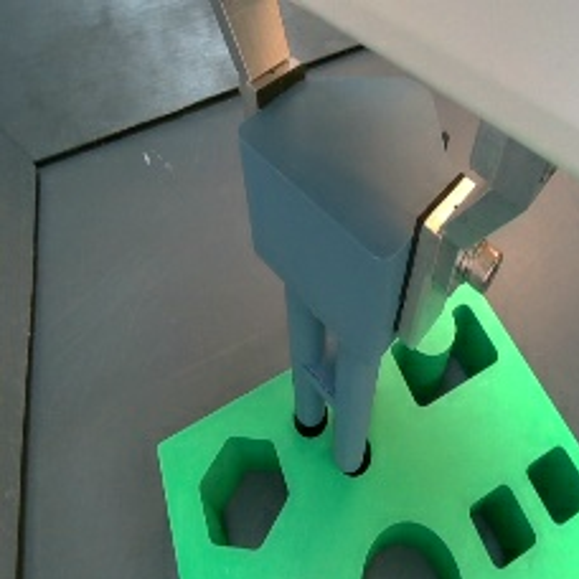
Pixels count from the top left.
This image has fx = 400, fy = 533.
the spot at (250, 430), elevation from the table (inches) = 2
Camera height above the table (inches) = 11
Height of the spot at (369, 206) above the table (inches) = 7
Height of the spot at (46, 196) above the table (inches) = 0
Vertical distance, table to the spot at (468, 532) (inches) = 2
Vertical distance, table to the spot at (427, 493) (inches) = 2
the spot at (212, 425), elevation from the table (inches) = 2
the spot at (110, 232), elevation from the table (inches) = 0
